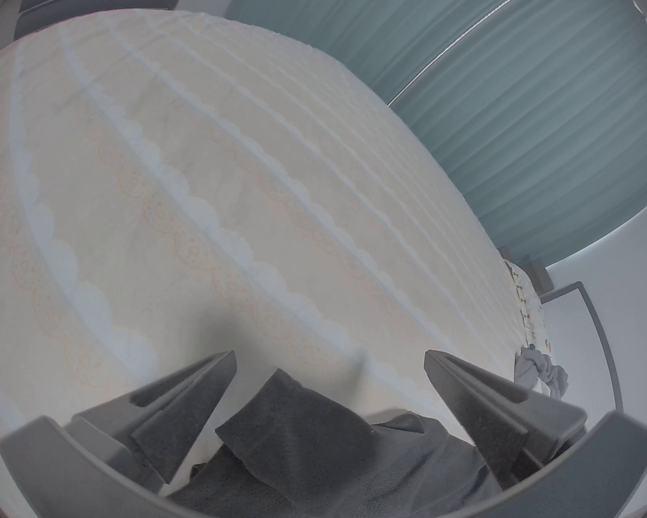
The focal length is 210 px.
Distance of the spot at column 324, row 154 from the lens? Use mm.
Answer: It's about 224 millimeters away.
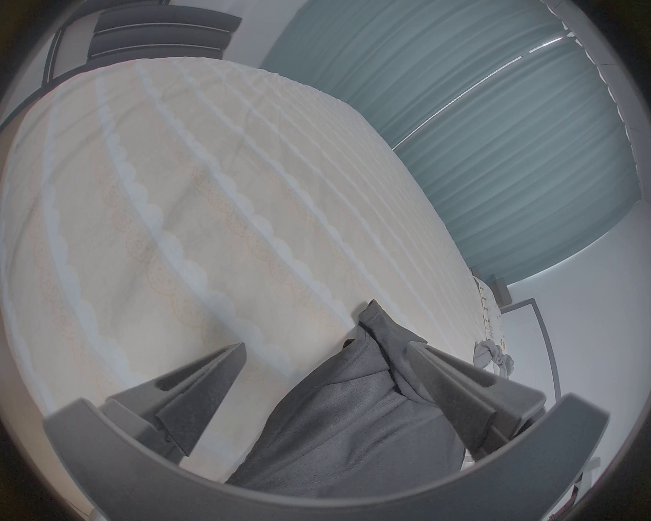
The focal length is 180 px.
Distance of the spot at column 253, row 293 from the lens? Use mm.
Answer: It's about 132 millimeters away.
